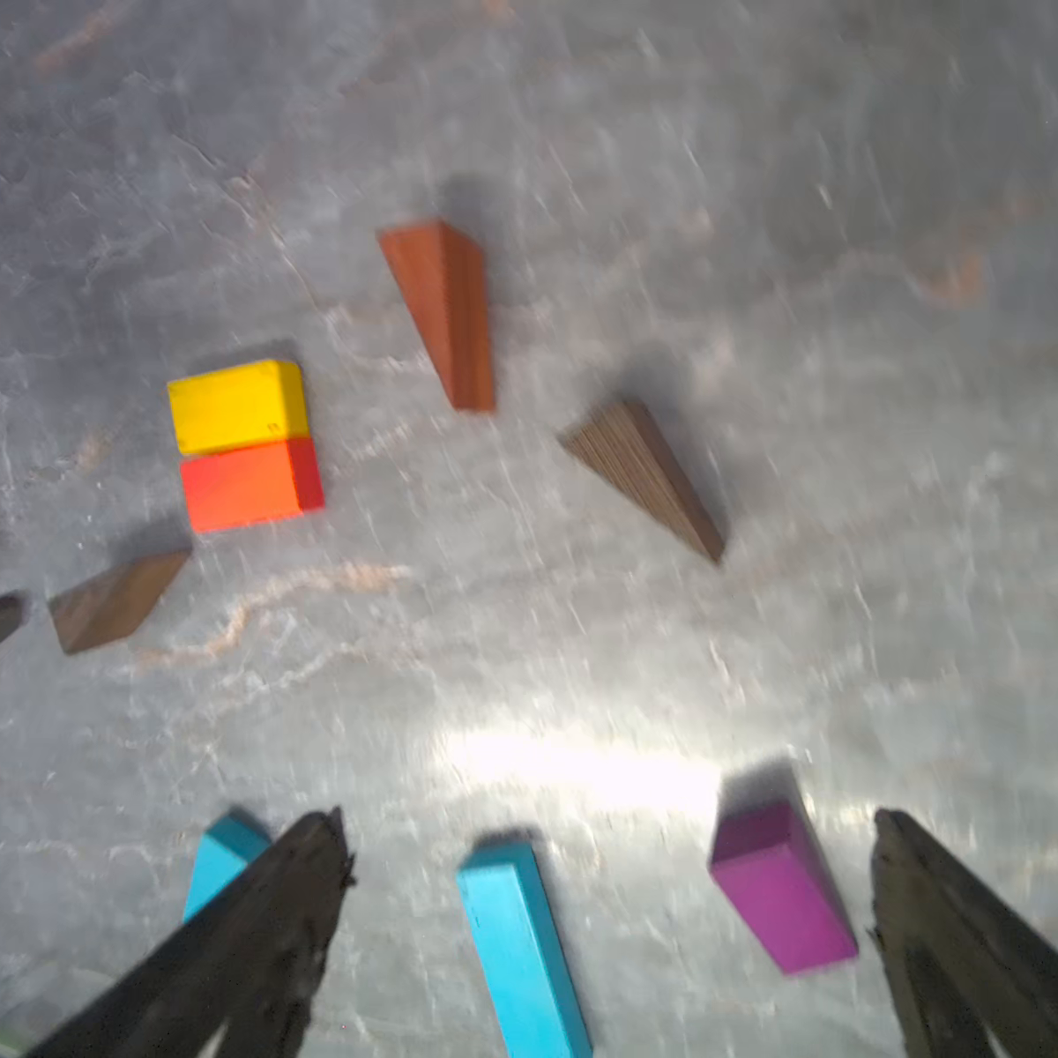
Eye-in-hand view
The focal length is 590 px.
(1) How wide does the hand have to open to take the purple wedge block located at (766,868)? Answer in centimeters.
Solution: About 3.2 centimeters.
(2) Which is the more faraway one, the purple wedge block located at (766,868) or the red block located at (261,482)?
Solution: The red block is more distant.
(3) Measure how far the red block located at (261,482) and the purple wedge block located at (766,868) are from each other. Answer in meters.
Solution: They're about 0.235 meters apart.
